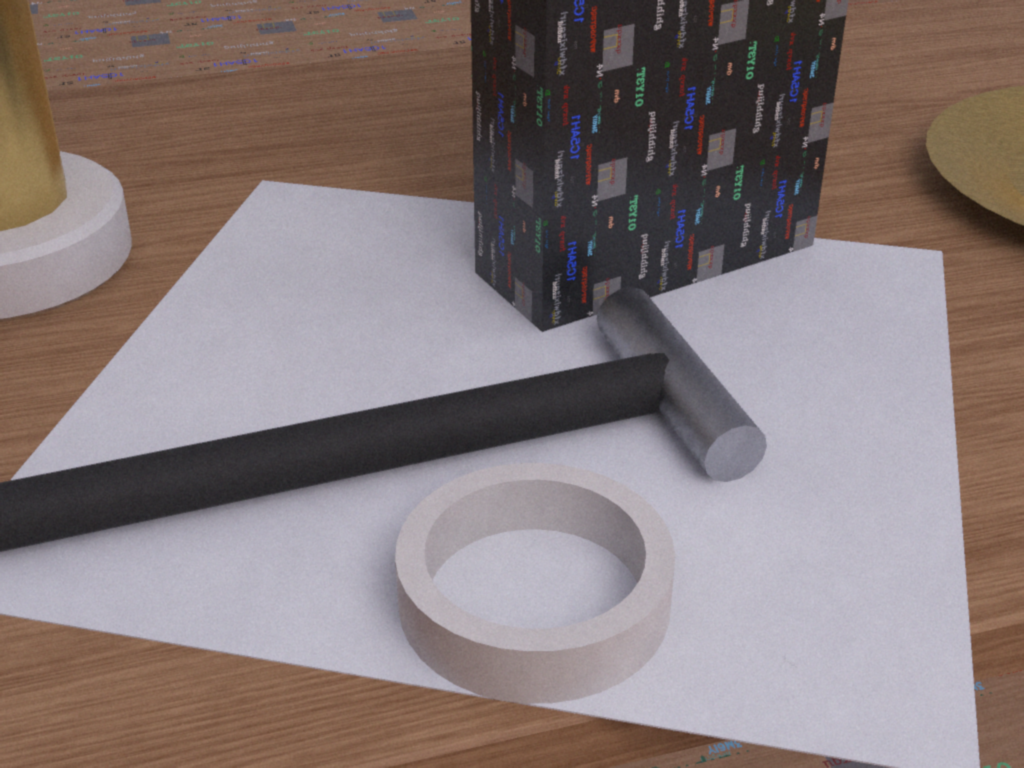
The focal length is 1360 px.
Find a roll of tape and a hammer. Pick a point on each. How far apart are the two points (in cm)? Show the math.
Roll of tape: pixel (537, 651), depth: about 42.6 cm
Hammer: pixel (405, 436), depth: about 52.5 cm
Difference across the image: about 8.1 cm
Depth difference = 52.5 - 42.6 = 9.9 cm
Total distance = sqrt(difference across the image^2 + depth difference^2) = sqrt(8.1^2 + 9.9^2) = 12.8 cm
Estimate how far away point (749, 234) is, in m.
0.66
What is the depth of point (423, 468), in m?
0.54
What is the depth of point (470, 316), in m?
0.63
